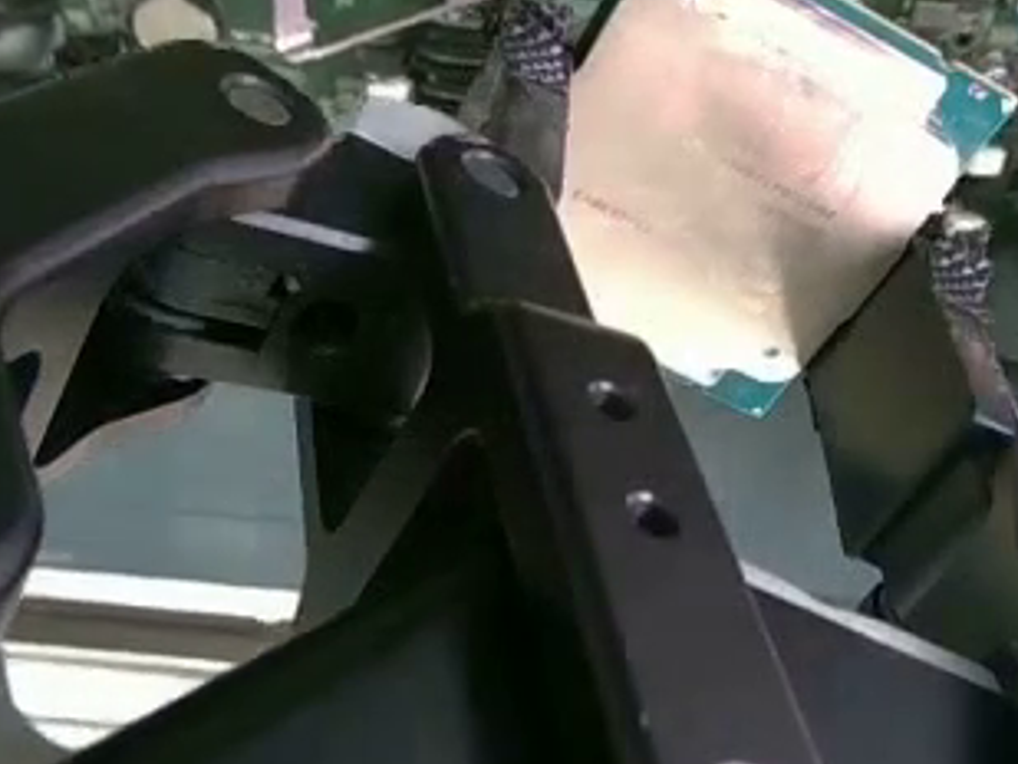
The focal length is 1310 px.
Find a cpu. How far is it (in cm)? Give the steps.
Location: (765, 176)
Edges: (574, 70), (892, 264)
Span in pixels = sqrt((892 - 574)^2 + (264 - 70)^2) = 373 px
Actual span: about 4.3 cm
Depth = focal length * actual span / span in pixels = 1310 * 4.3 / 373 = 15.1 cm
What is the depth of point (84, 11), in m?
0.321
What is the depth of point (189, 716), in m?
0.062
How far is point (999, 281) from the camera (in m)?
0.342
